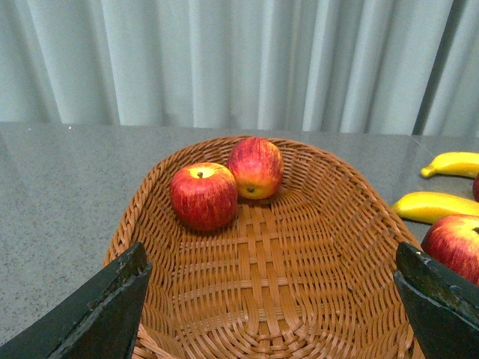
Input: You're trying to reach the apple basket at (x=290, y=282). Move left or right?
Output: Right
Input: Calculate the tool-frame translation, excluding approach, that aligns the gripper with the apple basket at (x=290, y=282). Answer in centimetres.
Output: 3.6 cm right, then 13.8 cm down
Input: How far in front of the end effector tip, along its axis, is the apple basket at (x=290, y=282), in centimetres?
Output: About 10.7 cm
